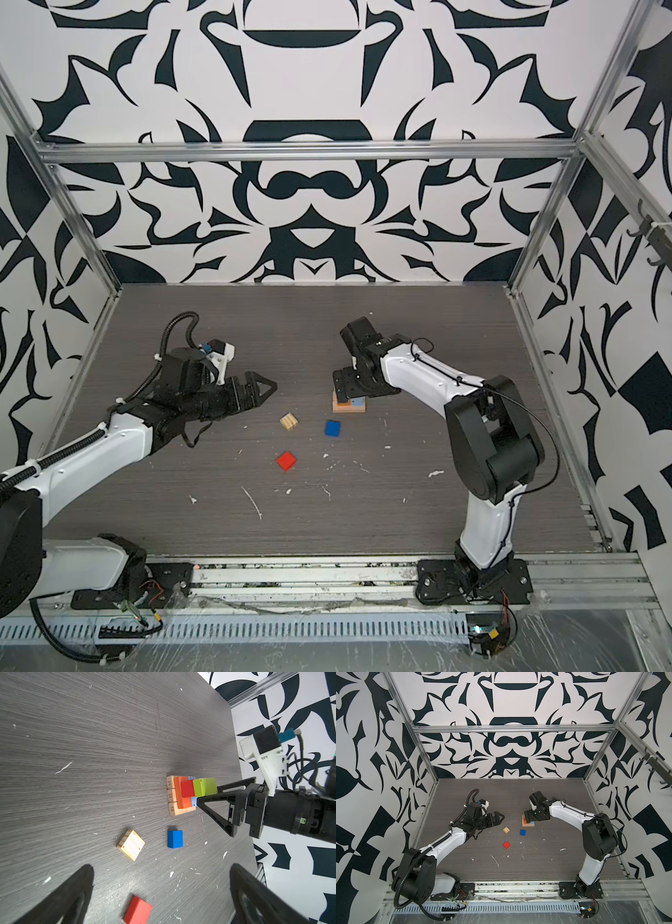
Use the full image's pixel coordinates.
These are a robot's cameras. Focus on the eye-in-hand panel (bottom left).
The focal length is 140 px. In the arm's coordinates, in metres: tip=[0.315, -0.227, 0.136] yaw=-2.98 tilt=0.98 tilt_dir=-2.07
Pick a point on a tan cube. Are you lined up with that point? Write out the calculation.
Tan cube: pixel (131, 845)
Where the gripper would land, going straight down: (94, 853)
Error right in the image ~ 0.045 m
Error up in the image ~ 0.008 m
Image right, in the arm's axes = (cos(yaw), sin(yaw)) = (cos(-2.98), sin(-2.98)) = (-0.987, -0.161)
Image up, in the arm's axes = (-sin(yaw), cos(yaw)) = (0.161, -0.987)
Move = error right * image right + error up * image up = 0.045 * (-0.987, -0.161) + 0.008 * (0.161, -0.987) = (-0.043, -0.015) m
Target = tip + move = (0.315, -0.227) + (-0.043, -0.015) = (0.272, -0.242) m
Distance to move = sqrt((-0.043)**2 + (-0.015)**2) = 0.046 m
Lined up (within 0.02 m)? 0.046 >= 0.02, so no
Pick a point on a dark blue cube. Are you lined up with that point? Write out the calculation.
Dark blue cube: pixel (175, 839)
Where the gripper would land, going straight down: (94, 853)
Error right in the image ~ 0.140 m
Error up in the image ~ 0.012 m
Image right, in the arm's axes = (cos(yaw), sin(yaw)) = (cos(-2.98), sin(-2.98)) = (-0.987, -0.161)
Image up, in the arm's axes = (-sin(yaw), cos(yaw)) = (0.161, -0.987)
Move = error right * image right + error up * image up = 0.140 * (-0.987, -0.161) + 0.012 * (0.161, -0.987) = (-0.136, -0.034) m
Target = tip + move = (0.315, -0.227) + (-0.136, -0.034) = (0.179, -0.261) m
Distance to move = sqrt((-0.136)**2 + (-0.034)**2) = 0.140 m
Lined up (within 0.02 m)? 0.140 >= 0.02, so no
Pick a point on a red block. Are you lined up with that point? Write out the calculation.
Red block: pixel (137, 910)
Where the gripper would land, going straight down: (94, 853)
Error right in the image ~ 0.062 m
Error up in the image ~ -0.074 m
Image right, in the arm's axes = (cos(yaw), sin(yaw)) = (cos(-2.98), sin(-2.98)) = (-0.987, -0.161)
Image up, in the arm's axes = (-sin(yaw), cos(yaw)) = (0.161, -0.987)
Move = error right * image right + error up * image up = 0.062 * (-0.987, -0.161) + (-0.074) * (0.161, -0.987) = (-0.073, 0.063) m
Target = tip + move = (0.315, -0.227) + (-0.073, 0.063) = (0.242, -0.164) m
Distance to move = sqrt((-0.073)**2 + 0.063**2) = 0.096 m
Lined up (within 0.02 m)? 0.096 >= 0.02, so no
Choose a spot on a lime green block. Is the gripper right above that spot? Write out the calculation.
Lime green block: pixel (205, 786)
Where the gripper would land, going straight down: (94, 853)
Error right in the image ~ 0.151 m
Error up in the image ~ 0.096 m
Image right, in the arm's axes = (cos(yaw), sin(yaw)) = (cos(-2.98), sin(-2.98)) = (-0.987, -0.161)
Image up, in the arm's axes = (-sin(yaw), cos(yaw)) = (0.161, -0.987)
Move = error right * image right + error up * image up = 0.151 * (-0.987, -0.161) + 0.096 * (0.161, -0.987) = (-0.134, -0.119) m
Target = tip + move = (0.315, -0.227) + (-0.134, -0.119) = (0.181, -0.346) m
Distance to move = sqrt((-0.134)**2 + (-0.119)**2) = 0.179 m
Lined up (within 0.02 m)? 0.179 >= 0.02, so no
